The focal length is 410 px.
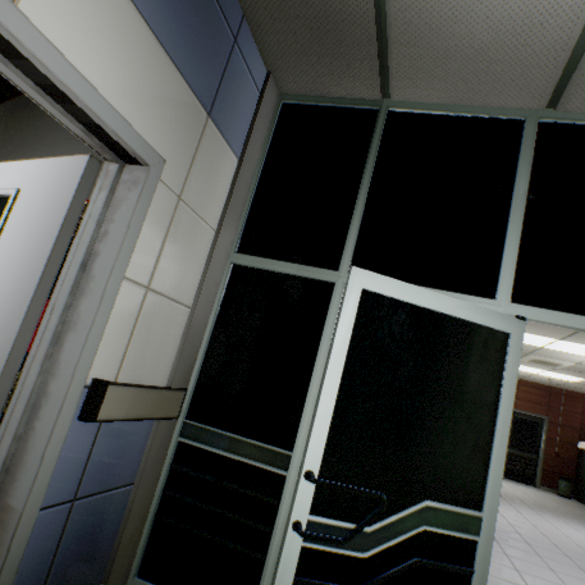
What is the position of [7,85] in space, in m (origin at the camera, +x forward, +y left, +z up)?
(3.37, 2.24, 1.64)

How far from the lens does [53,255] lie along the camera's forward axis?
181 cm

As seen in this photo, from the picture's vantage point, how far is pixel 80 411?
180 cm

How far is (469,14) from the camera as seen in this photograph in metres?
2.00

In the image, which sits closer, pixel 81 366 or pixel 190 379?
pixel 81 366

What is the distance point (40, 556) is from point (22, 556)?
16 cm

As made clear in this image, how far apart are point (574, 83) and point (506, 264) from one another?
1053mm

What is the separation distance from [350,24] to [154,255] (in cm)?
165

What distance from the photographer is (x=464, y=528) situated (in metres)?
1.94

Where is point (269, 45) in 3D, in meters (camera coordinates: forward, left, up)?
(2.57, 0.14, 1.53)

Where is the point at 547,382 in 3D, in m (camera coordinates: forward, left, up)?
(12.70, -8.19, -2.87)

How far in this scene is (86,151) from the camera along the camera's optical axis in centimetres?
313

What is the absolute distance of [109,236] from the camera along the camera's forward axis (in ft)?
6.00

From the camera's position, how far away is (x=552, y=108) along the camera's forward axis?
2.41 m

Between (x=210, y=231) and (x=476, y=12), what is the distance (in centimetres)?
180

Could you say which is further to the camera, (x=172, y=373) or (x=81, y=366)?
(x=172, y=373)

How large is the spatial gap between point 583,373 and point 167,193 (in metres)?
11.3

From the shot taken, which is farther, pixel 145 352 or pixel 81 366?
pixel 145 352

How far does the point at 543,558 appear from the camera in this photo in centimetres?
496

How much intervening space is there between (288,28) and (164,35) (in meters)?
0.88

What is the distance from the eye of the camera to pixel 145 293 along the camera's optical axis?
2057mm

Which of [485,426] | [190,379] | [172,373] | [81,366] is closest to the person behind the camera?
[81,366]

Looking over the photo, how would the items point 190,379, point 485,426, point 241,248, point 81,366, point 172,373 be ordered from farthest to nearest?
point 241,248 > point 190,379 > point 172,373 > point 485,426 > point 81,366
